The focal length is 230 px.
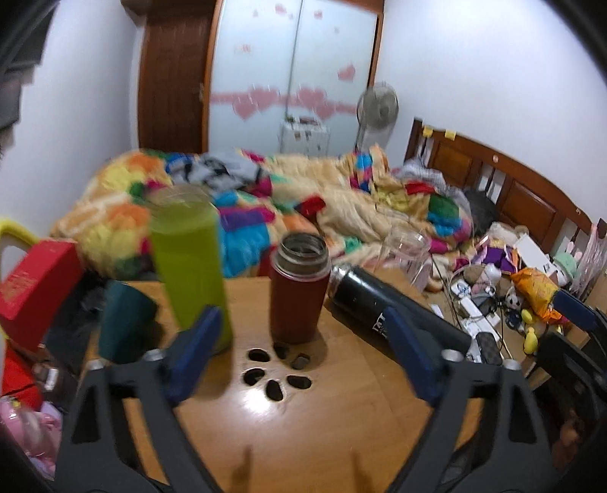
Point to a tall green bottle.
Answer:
(190, 262)

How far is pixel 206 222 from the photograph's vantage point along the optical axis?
0.167 meters

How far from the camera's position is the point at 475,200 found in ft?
2.870

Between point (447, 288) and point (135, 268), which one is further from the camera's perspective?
point (447, 288)

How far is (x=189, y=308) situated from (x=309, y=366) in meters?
0.148

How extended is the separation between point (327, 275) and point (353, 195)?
2.241 feet

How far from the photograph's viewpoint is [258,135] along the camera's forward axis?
1993 mm

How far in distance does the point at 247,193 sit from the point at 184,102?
7.445 feet

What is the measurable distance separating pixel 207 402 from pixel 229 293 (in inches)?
6.65

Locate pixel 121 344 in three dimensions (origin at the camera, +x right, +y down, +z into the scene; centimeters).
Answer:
(-19.0, 10.4, 17.1)

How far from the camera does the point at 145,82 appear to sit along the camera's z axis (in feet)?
5.595

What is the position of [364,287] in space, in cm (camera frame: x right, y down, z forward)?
(7.7, 5.4, 28.6)

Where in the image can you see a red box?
(34,288)

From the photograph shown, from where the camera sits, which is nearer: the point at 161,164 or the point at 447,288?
the point at 447,288

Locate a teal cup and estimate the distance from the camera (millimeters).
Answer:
[125,326], 182 millimeters

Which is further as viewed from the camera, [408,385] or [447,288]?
[447,288]

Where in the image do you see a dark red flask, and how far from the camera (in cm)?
(299, 288), 21.8 cm

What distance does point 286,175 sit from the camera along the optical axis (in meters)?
1.041

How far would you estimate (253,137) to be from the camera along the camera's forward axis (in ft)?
6.536

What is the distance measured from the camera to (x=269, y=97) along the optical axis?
180.8 cm

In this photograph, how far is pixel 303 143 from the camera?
1.697 m
